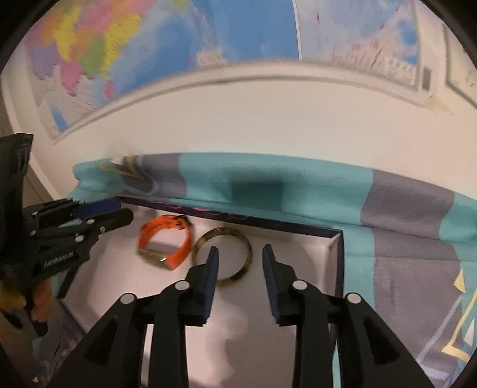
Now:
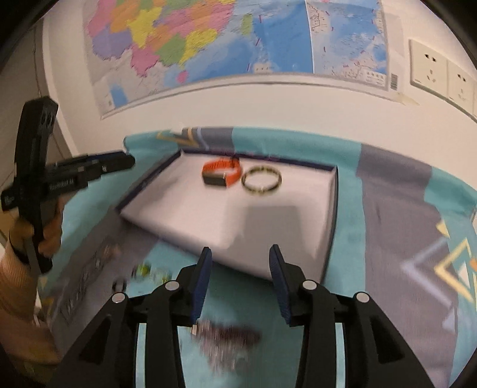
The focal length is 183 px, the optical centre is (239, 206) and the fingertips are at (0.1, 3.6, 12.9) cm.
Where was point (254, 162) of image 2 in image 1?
[208, 224]
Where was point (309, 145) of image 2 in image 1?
[293, 178]
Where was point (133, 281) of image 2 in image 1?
out of view
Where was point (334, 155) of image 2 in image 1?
[330, 190]
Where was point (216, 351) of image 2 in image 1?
out of view
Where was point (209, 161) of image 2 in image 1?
[147, 222]
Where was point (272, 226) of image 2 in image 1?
[248, 337]
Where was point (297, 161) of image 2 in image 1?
[275, 222]
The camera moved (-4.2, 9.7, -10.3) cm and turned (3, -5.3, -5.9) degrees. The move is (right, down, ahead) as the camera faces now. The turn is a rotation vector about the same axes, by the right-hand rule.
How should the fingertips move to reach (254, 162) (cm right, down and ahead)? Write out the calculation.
Same point in image 1: (208, 224)
Lens distortion: small
With the camera's turn undone = (208, 224) rotated by (-3, 5.3, 5.9) degrees = (223, 231)
Disparity in y = 231 − 162 = 69 px
Pixels from centre = 231 − 206 = 25 px
Depth = (focal length × move down − pixels from centre × move ahead) / disparity = (183 × 9.7 − 25 × (-10.3)) / 69 = (1775.1 − (-257.5)) / 69 = 2032.6 / 69 = 29.5 cm
Right of the camera = (x − centre x) × depth / focal length = (254 − 239) × 29.5 / 183 = 2.4 cm
Down from the camera = (y − centre y) × depth / focal length = (162 − 206) × 29.5 / 183 = -7.1 cm
Offset = (right, down, depth) − fingertips = (2.4, -7.1, 29.5) − (0.1, 3.6, 12.9) = (2.3, -10.7, 16.6) cm
If I closed now, would that point be between the fingertips? no
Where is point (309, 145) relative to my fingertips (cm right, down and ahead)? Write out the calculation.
Same point in image 1: (293, 178)
Lens distortion: too large to triangulate
Depth by eye ≈ 30.5 cm
Right of the camera ≈ 12.8 cm
Down from the camera ≈ -11.2 cm
Offset = (right, down, depth) − fingertips = (12.8, -11.2, 30.5) − (0.1, 3.6, 12.9) = (12.7, -14.8, 17.6) cm
If I closed now, would that point be between the fingertips? no
